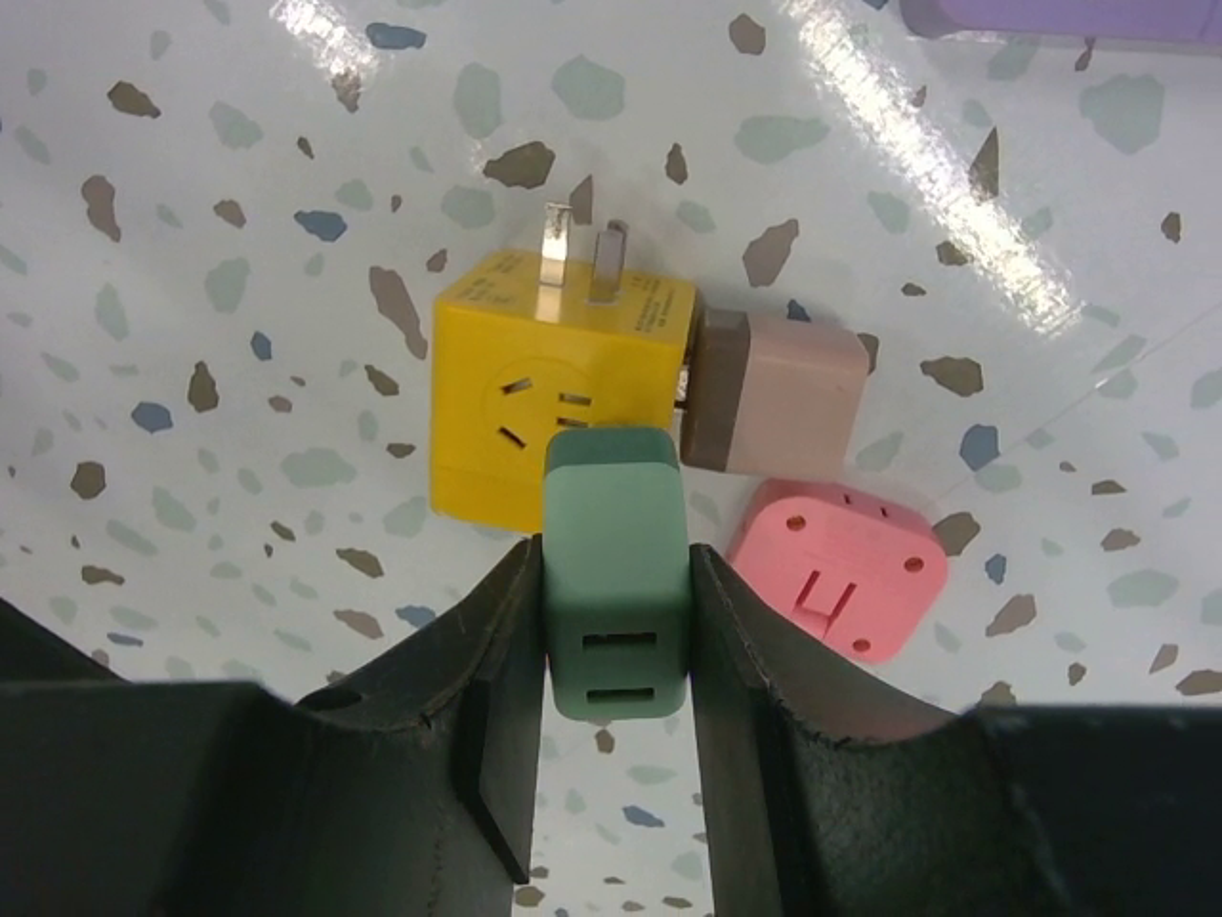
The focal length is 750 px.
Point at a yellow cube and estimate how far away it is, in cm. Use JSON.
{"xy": [537, 362], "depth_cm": 17.3}
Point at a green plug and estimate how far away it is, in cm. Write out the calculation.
Location: (617, 577)
Endpoints: (613, 428), (620, 716)
Size in the image = sqrt((620 - 613)^2 + (716 - 428)^2) = 288 px
Actual size: about 5.5 cm
Depth = focal length * actual size / size in the image = 750 * 5.5 / 288 = 14.3 cm
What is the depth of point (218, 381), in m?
0.255
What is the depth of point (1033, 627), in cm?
25.9
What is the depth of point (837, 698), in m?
0.073
